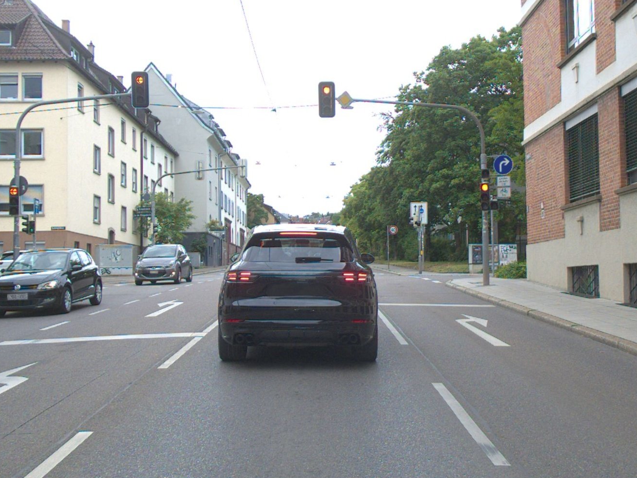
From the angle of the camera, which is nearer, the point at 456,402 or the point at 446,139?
the point at 456,402

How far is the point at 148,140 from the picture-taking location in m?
62.0

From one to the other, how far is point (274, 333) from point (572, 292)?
43.2ft

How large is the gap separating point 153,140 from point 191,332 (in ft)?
174

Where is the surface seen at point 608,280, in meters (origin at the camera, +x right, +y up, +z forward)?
(6.66, -0.91, 17.76)

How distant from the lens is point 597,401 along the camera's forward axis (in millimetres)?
7455

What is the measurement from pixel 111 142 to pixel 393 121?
1859 centimetres

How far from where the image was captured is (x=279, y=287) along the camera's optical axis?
8.95 metres

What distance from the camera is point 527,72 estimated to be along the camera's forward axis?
2446cm

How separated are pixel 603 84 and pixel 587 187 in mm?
2779

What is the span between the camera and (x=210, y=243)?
7454 centimetres

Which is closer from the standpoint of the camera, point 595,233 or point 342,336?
point 342,336

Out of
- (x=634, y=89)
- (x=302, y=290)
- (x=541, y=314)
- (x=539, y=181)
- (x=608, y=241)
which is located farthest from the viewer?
(x=539, y=181)

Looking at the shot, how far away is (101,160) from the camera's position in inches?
1910

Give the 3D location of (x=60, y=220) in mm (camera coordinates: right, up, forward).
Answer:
(-13752, 958, 42135)

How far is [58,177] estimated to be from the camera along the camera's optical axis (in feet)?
139

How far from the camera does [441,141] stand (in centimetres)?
4893

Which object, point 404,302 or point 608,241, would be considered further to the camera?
point 404,302

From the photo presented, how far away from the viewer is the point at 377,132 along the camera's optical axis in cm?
5925

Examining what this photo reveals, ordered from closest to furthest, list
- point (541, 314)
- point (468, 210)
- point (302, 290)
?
point (302, 290), point (541, 314), point (468, 210)

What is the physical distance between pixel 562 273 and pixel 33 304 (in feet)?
44.3

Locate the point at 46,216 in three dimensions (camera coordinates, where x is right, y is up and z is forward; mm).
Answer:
(-14488, 1144, 42100)

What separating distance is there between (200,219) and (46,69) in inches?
1247
